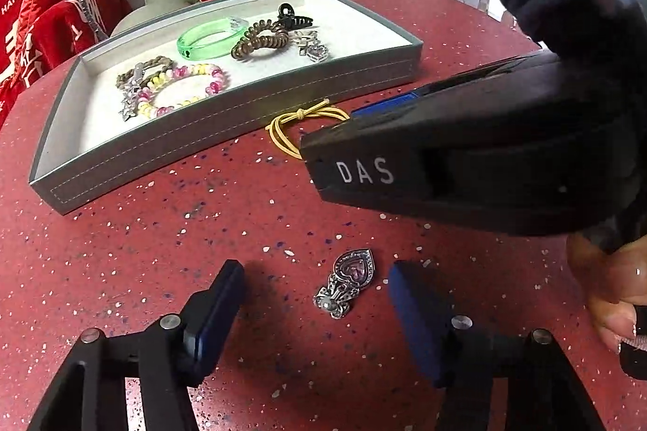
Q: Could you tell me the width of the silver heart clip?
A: About 0.016 metres across.
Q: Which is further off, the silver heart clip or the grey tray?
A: The grey tray is the more distant one.
